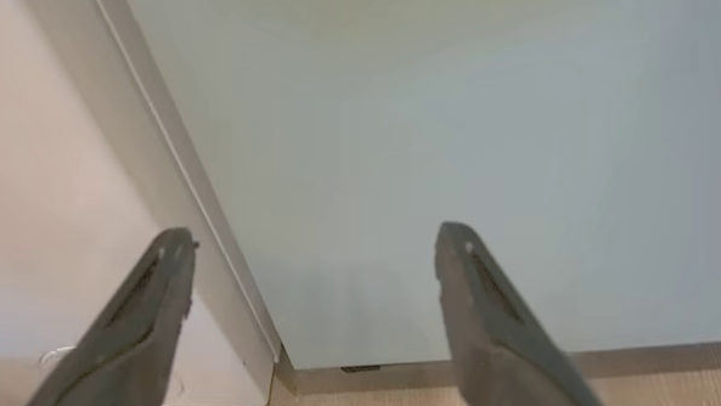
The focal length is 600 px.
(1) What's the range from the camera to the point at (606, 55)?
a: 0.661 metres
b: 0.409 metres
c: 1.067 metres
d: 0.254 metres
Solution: d
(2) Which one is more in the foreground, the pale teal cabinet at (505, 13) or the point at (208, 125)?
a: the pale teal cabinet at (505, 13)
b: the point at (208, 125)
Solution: a
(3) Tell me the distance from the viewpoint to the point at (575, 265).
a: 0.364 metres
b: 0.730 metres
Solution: a
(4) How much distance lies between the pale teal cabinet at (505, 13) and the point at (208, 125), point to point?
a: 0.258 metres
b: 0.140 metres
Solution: b
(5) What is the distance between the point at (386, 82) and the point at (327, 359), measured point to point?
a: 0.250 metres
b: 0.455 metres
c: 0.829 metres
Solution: a
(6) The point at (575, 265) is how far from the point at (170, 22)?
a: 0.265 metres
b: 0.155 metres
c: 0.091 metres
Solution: a
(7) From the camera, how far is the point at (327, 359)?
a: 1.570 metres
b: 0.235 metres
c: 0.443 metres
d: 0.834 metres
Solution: c
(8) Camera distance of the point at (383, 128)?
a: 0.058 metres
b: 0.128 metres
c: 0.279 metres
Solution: c
